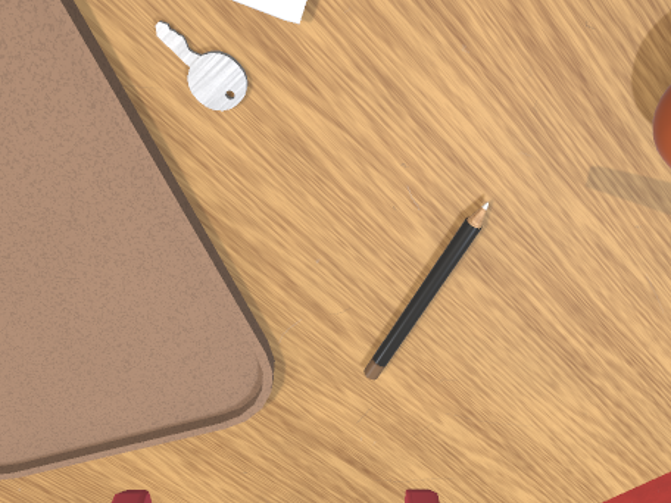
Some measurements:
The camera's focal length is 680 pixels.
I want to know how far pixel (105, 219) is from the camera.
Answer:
33.1 centimetres.
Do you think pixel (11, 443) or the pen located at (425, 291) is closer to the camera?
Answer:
The pen located at (425, 291).
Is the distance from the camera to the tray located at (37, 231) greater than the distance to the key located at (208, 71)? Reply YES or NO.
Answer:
YES.
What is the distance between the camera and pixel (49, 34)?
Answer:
28.3 centimetres.
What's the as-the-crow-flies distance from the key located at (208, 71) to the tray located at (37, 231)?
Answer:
12.3 centimetres.
